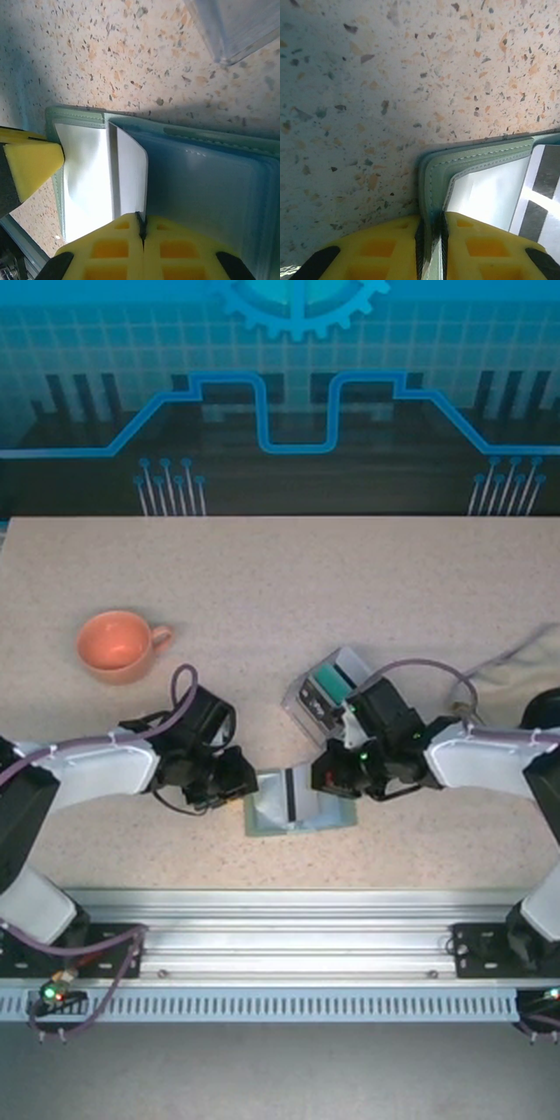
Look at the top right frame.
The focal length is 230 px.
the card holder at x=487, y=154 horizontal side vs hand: Right.
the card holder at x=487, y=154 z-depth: 9 cm.
